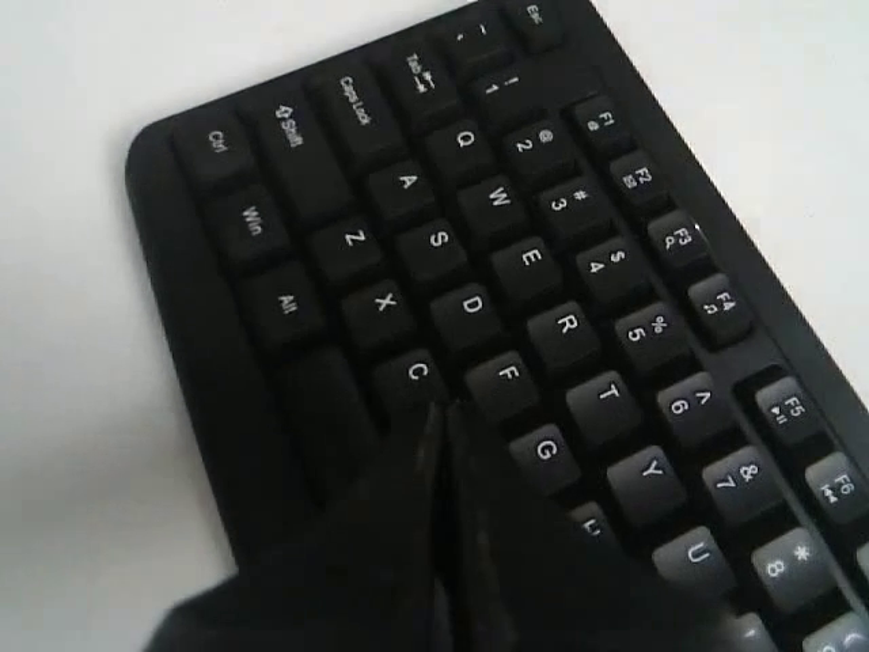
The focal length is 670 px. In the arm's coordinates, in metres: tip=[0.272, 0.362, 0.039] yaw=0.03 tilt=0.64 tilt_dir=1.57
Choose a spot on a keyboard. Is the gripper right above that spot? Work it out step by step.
Keyboard: pixel (463, 209)
Going straight down, the gripper lands at: (433, 488)
Offset right in the picture ≈ 0.007 m
Offset up in the picture ≈ 0.069 m
Picture right, in the arm's axes = (cos(yaw), sin(yaw)) = (cos(0.03), sin(0.03)) = (1.000, 0.030)
Picture up, in the arm's axes = (-sin(yaw), cos(yaw)) = (-0.030, 1.000)
Move = offset right · picture right + offset up · picture up = 0.007 · (1.000, 0.030) + 0.069 · (-0.030, 1.000) = (0.005, 0.069) m
Goal = tip + move = (0.272, 0.362) + (0.005, 0.069) = (0.277, 0.431) m
Length of the move = √(0.005² + 0.069²) = 0.069 m
Lined up (within 0.02 m)? 0.069 ≥ 0.02, so no
